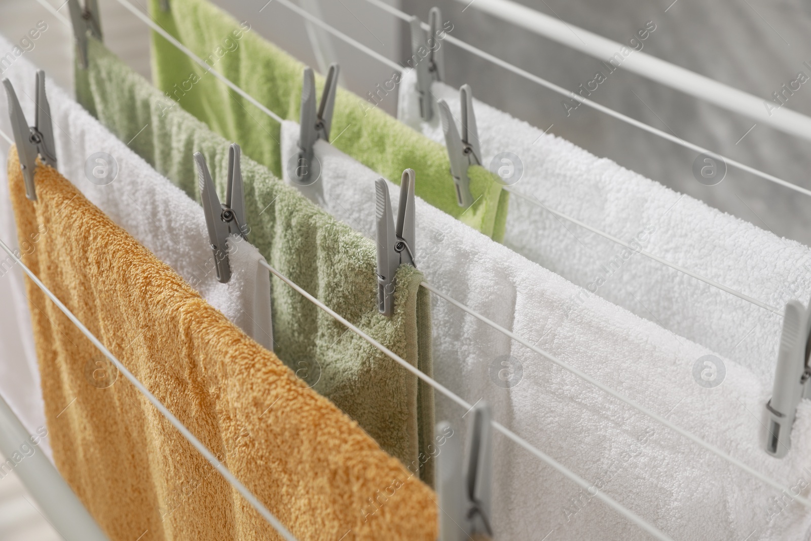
Q1. How long would a straight line from the plastic clothespin located at column 394, row 237 to the pale green towel located at column 300, row 260 be? Measure in cm. A rough figure will do. Write numbers in words.
A1. Nine centimetres

Q2. What is the real-world size of the plastic clothespin located at column 394, row 237 at its longest? Measure in cm. A rough figure will do. Write numbers in words.
A2. Eight centimetres

Q3. I'd like the distance from the camera to the plastic clothespin located at column 394, row 237. Measure in cm. A rough figure will do. Write numbers in words.
A3. Fifty-eight centimetres

